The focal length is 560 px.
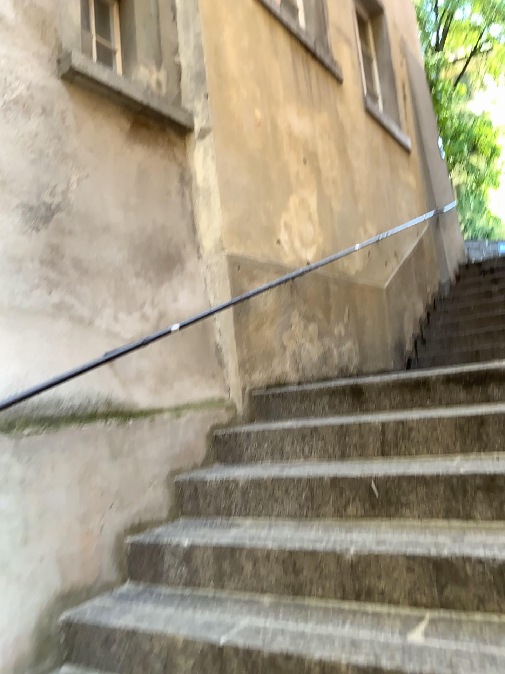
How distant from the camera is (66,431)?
2.02 meters

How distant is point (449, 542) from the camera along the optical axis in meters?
1.60

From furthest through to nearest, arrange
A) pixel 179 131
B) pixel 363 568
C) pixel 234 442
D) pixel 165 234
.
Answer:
1. pixel 179 131
2. pixel 165 234
3. pixel 234 442
4. pixel 363 568

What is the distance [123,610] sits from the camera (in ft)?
5.88

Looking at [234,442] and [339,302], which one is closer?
[234,442]

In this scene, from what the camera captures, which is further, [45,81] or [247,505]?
[45,81]

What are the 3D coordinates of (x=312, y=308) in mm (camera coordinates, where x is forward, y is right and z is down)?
(3656, 387, -176)

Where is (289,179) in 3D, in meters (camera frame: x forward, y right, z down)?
(3.77, 0.24, -1.05)

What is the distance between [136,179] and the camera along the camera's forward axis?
280cm

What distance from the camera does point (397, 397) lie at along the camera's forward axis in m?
2.50

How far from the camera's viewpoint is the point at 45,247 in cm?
224

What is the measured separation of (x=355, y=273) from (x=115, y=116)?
2.26 metres

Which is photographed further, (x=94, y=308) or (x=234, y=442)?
(x=234, y=442)

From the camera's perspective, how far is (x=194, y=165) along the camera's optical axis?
10.1ft

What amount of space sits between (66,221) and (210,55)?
1502 millimetres

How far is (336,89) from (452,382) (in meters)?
3.27

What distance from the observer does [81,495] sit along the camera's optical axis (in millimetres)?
2012

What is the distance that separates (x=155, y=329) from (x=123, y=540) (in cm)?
92

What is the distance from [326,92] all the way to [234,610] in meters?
4.12

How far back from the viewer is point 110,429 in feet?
7.19

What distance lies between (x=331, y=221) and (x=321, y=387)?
1.89 m

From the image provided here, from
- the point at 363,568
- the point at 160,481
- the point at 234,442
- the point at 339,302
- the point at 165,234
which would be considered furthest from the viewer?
the point at 339,302

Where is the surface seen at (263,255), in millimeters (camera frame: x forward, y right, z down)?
(3307, 56, -469)
